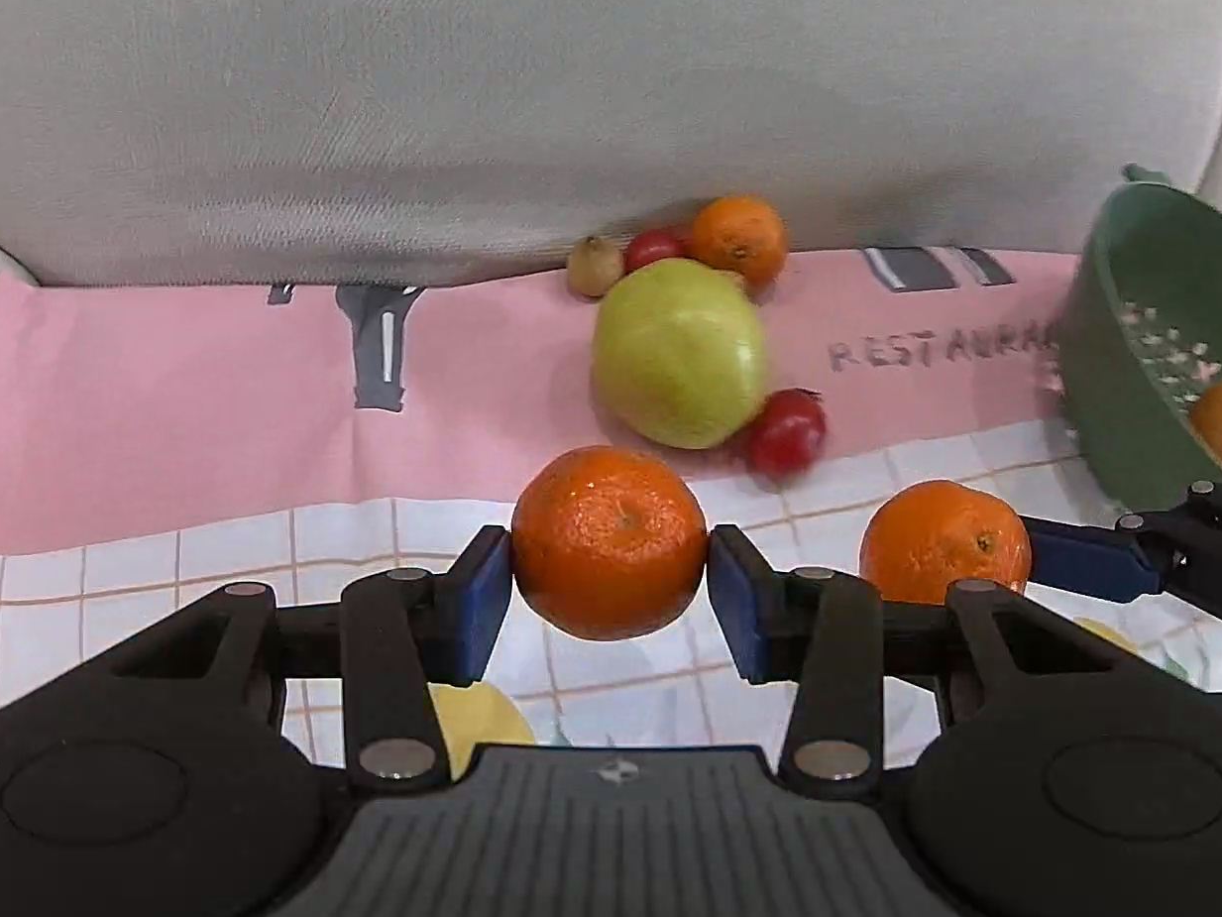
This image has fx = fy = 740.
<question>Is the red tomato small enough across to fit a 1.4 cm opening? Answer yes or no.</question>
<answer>No.</answer>
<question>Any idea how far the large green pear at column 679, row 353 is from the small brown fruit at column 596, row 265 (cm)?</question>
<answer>8.9 cm.</answer>
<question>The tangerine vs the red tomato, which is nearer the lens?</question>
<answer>The tangerine.</answer>
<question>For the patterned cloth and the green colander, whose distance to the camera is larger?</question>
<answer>The green colander.</answer>
